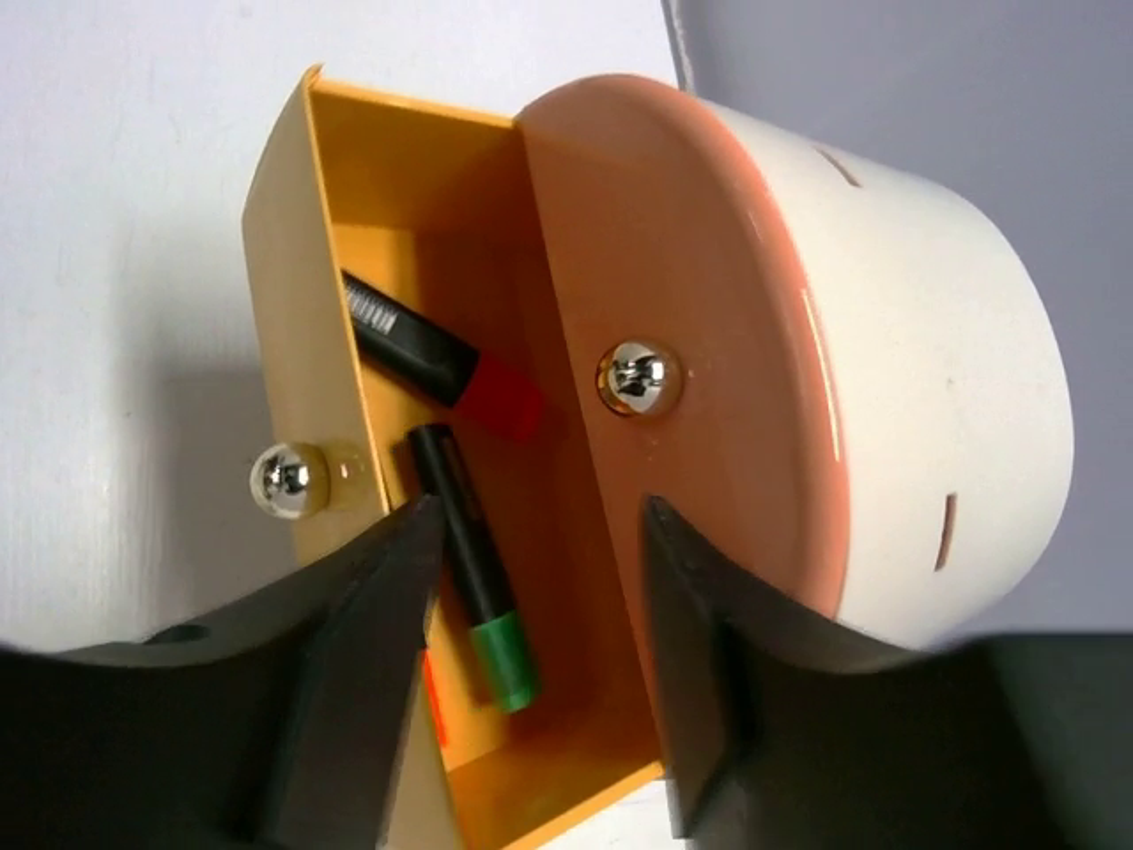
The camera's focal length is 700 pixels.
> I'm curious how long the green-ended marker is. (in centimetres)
10.7
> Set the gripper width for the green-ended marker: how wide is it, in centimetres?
1.8
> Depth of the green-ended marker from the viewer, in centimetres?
24.9
